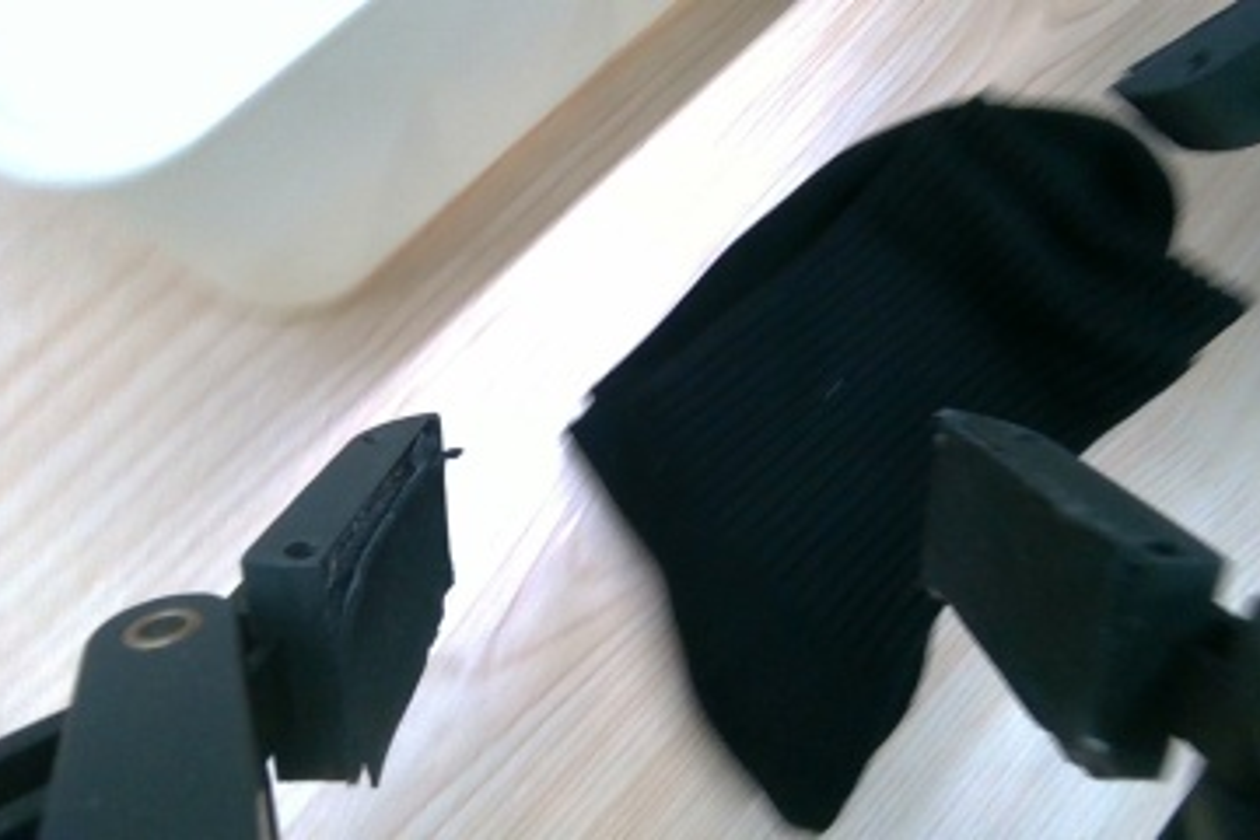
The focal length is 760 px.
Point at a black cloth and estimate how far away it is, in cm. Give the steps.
Position in the image: (957, 278)
Endpoints: (683, 642), (1100, 120)
Apparent span = sqrt((1100 - 683)**2 + (642 - 120)**2) = 668 px
Physical span ~ 16.2 cm
Distance from the camera = focal length * physical span / apparent span = 760 * 16.2 / 668 = 18.4 cm
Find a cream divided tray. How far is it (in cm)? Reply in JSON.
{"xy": [278, 127], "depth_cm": 12.4}
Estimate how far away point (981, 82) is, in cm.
20.3
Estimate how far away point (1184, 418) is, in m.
0.181
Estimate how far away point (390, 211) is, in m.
0.170
